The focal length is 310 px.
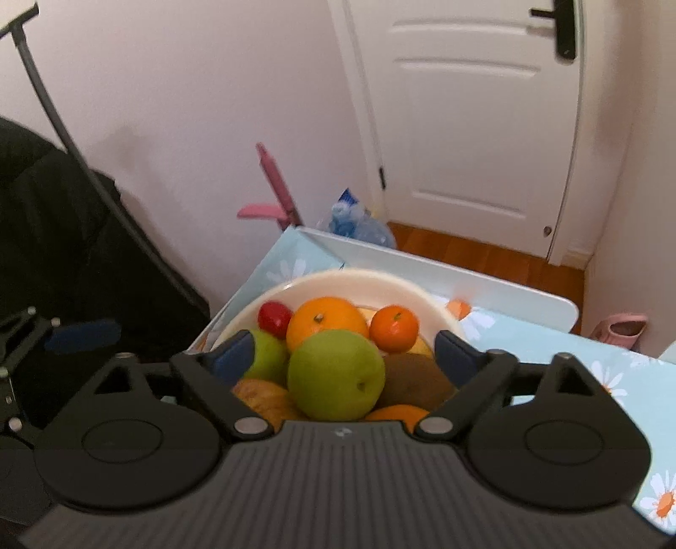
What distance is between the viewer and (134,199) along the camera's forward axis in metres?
0.569

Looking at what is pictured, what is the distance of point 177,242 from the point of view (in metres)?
0.697

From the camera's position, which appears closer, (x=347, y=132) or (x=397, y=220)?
(x=347, y=132)

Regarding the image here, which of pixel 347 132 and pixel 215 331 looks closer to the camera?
pixel 215 331

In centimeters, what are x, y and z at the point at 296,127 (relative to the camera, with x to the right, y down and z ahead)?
(-14.3, -42.1, 94.0)

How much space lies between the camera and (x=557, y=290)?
105.4cm

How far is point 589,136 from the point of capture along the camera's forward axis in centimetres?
71.9

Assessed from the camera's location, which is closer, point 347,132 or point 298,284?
point 298,284

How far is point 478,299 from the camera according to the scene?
24.6 cm

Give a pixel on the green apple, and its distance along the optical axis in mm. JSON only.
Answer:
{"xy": [336, 373], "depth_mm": 152}

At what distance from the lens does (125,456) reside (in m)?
0.039

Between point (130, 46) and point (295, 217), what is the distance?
1.738ft

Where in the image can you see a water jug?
(359, 224)

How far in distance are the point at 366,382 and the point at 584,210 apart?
1.189 metres

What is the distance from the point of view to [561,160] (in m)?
0.842

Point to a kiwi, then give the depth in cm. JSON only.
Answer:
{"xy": [415, 379], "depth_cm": 18.5}

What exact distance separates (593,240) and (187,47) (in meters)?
1.483

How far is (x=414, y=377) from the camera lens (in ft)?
0.611

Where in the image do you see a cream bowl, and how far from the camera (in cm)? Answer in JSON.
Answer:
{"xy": [359, 281], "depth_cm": 26.7}

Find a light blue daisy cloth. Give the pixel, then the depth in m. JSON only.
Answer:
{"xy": [592, 359], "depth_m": 0.188}

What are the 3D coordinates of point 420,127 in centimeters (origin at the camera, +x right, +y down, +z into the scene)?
(29.4, -49.6, 108.4)

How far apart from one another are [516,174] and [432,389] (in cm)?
107.0
